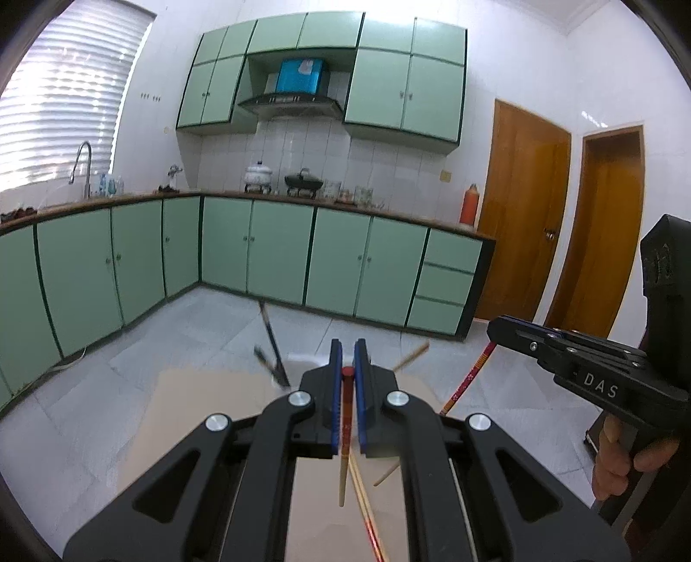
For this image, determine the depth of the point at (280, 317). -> approx. 178 cm
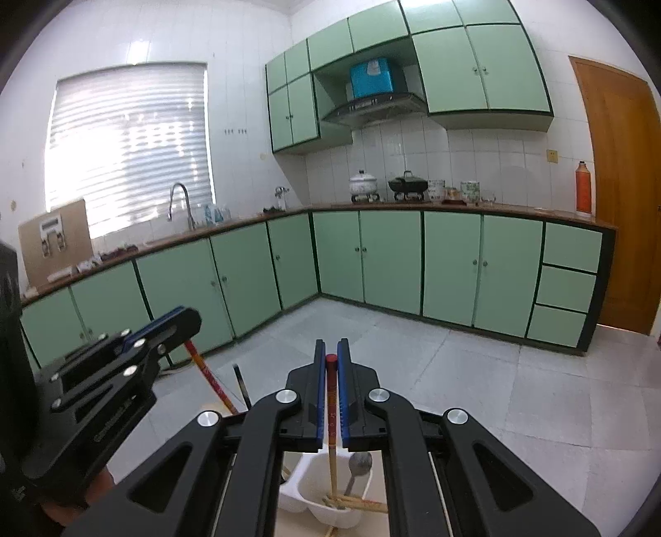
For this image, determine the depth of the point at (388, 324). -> approx. 171 cm
